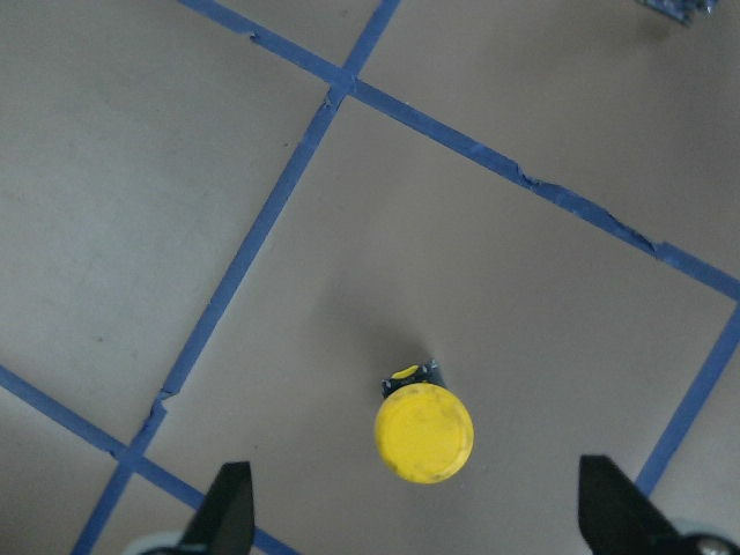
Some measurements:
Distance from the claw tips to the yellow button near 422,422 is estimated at 2.3 in.
